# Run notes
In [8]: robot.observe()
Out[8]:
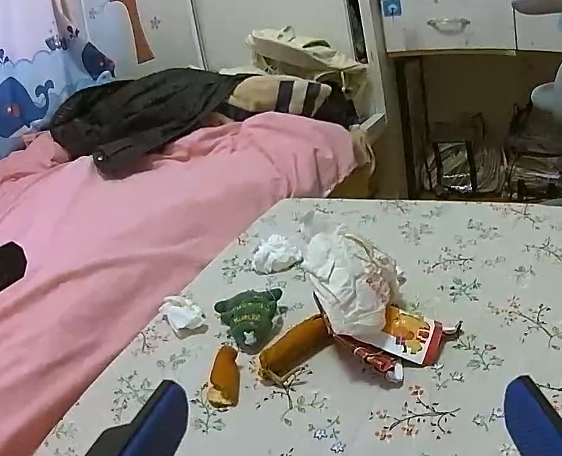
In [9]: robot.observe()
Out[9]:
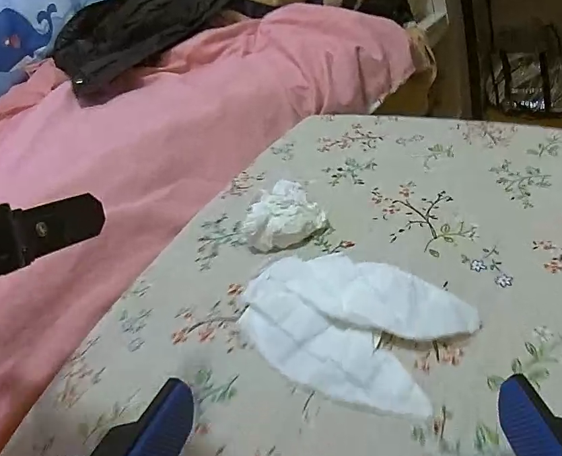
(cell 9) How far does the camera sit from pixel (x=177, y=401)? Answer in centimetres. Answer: 10.7 centimetres
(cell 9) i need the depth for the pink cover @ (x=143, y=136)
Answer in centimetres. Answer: 38.1 centimetres
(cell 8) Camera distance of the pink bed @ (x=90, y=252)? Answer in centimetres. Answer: 46.2 centimetres
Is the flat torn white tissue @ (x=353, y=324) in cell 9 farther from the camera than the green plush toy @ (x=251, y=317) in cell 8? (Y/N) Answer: N
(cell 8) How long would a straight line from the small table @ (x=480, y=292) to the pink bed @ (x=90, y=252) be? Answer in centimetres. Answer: 43.0 centimetres
